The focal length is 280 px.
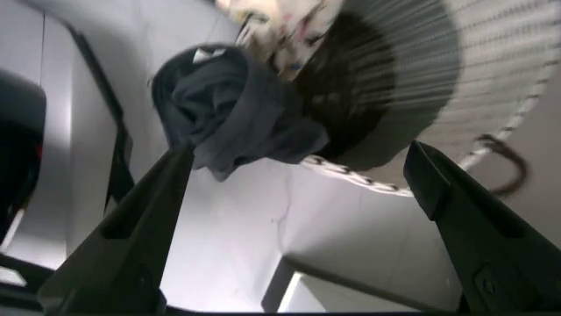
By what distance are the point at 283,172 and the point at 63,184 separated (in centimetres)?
48.6

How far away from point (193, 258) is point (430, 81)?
70.7 cm

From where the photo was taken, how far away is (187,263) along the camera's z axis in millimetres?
738

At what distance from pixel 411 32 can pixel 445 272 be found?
0.902m

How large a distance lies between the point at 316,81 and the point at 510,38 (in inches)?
16.09

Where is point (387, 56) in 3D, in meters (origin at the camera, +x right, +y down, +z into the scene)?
(0.258, -0.240, 0.672)

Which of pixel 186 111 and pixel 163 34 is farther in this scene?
pixel 163 34

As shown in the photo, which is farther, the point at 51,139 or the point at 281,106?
the point at 51,139

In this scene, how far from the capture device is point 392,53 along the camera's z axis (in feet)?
2.177

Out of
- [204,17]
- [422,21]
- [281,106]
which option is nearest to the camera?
[281,106]

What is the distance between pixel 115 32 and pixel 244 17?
1.606 feet

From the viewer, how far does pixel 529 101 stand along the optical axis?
402 mm

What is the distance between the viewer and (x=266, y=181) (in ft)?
2.464

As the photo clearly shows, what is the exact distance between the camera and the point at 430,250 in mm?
1008

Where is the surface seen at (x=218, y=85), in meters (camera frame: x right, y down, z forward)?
(-0.049, -0.059, 0.233)

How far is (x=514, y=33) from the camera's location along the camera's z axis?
0.470 meters

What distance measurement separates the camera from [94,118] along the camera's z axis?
404mm

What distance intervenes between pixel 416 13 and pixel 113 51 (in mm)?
628

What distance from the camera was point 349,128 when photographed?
0.716 metres

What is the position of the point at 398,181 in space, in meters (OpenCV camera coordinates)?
(0.152, 0.030, 0.360)

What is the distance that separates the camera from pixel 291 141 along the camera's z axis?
256 mm

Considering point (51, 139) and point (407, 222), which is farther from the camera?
point (407, 222)

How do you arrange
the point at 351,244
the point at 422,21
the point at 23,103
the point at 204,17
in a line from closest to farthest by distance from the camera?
the point at 23,103, the point at 422,21, the point at 204,17, the point at 351,244
